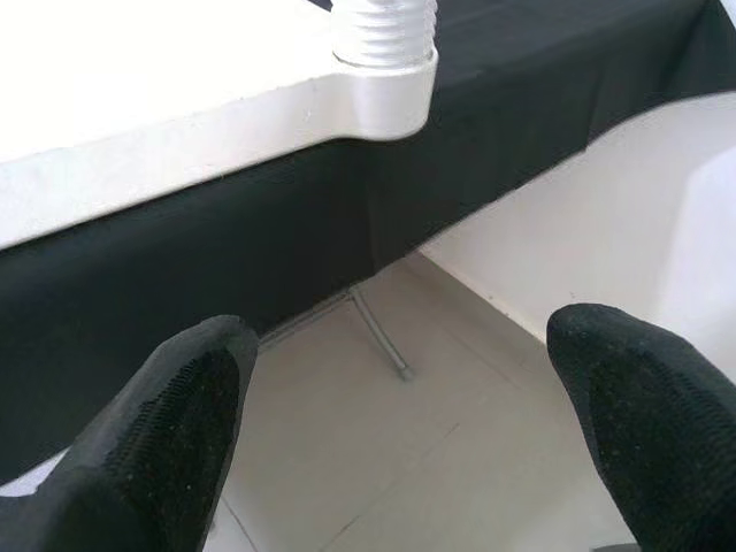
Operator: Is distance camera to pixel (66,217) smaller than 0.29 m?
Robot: yes
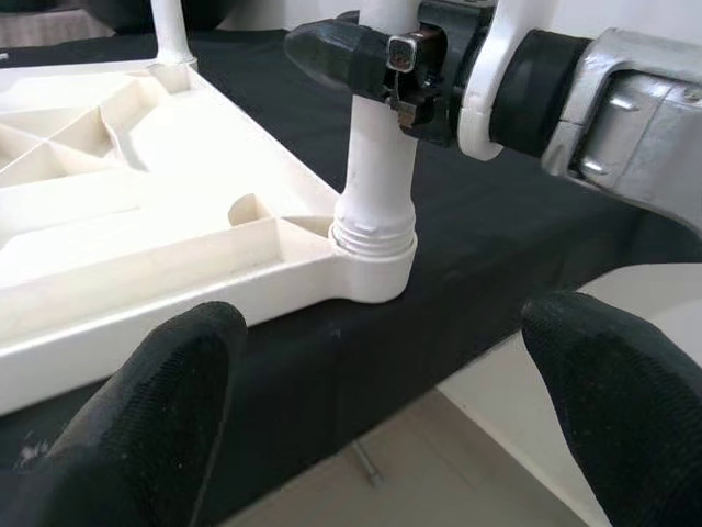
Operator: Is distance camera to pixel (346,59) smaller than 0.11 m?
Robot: no
